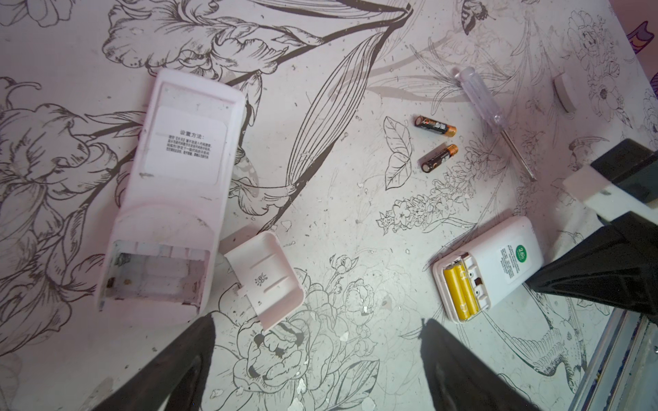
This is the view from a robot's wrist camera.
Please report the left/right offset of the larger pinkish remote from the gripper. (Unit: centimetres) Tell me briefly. 8.3 cm left, approximately.
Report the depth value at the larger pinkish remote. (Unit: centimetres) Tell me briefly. About 14.2 cm from the camera.
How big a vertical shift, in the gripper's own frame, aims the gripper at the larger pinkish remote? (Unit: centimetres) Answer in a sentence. The larger pinkish remote is 3.6 cm up.
